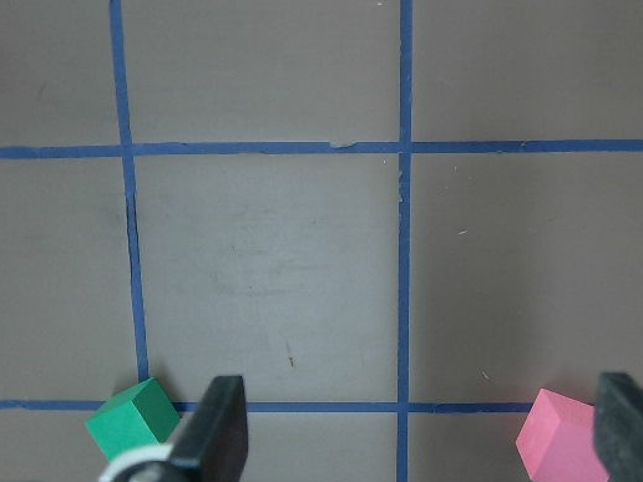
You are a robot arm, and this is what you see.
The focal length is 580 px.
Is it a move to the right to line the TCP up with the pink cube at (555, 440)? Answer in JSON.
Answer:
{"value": true}
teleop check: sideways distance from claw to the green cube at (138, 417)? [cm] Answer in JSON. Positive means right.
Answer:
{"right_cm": -21.6}
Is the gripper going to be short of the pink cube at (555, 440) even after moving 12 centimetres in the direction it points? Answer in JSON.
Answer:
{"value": true}
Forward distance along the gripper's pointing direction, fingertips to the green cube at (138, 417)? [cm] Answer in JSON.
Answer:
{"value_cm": 29.0}
